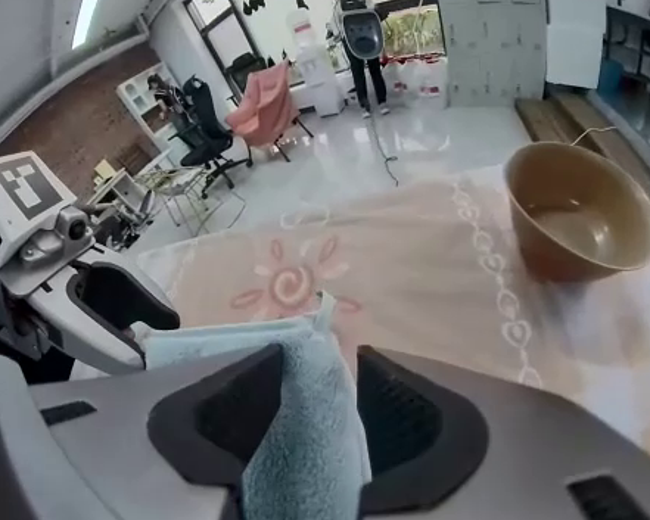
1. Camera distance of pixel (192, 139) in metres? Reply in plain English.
It's 1.85 m away.
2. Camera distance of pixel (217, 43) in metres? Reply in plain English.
It's 2.48 m away.
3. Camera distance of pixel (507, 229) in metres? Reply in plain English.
It's 0.15 m away.
